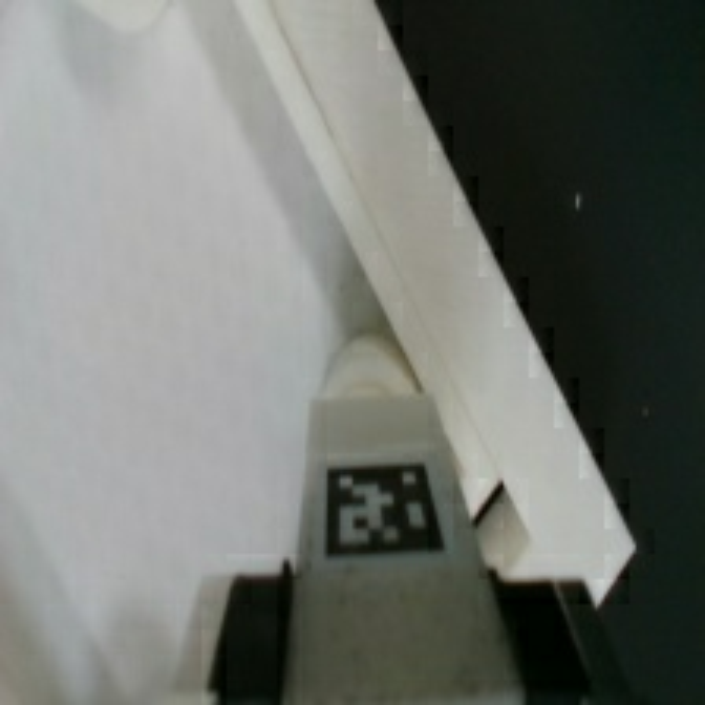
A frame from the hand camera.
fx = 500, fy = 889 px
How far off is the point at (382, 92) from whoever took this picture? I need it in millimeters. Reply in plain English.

The point at (382, 92) appears at a camera distance of 131 millimeters.

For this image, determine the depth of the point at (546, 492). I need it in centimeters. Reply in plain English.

Measured from the camera, the point at (546, 492) is 13.5 centimeters away.

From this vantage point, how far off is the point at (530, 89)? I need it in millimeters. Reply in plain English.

Seen from the camera, the point at (530, 89) lies at a depth of 154 millimeters.

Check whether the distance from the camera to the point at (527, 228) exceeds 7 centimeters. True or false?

true

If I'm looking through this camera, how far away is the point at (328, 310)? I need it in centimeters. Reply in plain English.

From the lens, the point at (328, 310) is about 16.3 centimeters away.

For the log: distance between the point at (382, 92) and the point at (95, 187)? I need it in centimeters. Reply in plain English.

The vector from the point at (382, 92) to the point at (95, 187) has a length of 9.9 centimeters.

